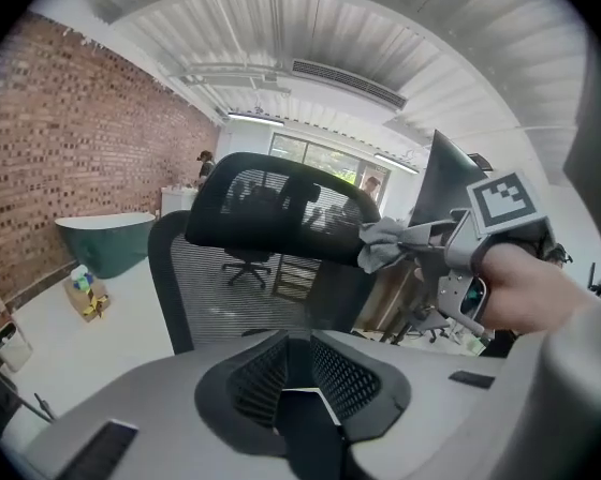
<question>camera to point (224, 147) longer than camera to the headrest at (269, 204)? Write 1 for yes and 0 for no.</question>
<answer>1</answer>
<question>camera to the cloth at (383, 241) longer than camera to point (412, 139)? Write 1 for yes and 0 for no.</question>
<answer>0</answer>
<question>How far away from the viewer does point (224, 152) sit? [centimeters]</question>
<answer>The camera is 342.1 cm from point (224, 152).</answer>
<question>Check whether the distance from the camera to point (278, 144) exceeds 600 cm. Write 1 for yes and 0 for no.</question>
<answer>0</answer>
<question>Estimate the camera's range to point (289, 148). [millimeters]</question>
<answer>Point (289, 148) sits about 3648 mm away.</answer>
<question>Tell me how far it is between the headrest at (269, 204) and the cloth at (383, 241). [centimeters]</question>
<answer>They're about 17.9 cm apart.</answer>
